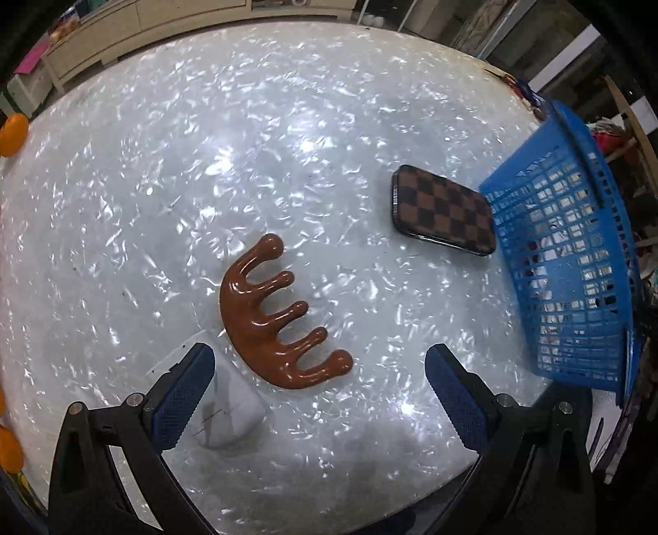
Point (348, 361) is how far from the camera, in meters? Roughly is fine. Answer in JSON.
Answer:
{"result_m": 0.15}
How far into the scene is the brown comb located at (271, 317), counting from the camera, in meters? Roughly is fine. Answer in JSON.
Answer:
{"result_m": 0.15}
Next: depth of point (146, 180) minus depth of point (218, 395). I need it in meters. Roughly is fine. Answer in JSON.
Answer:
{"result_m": 0.04}
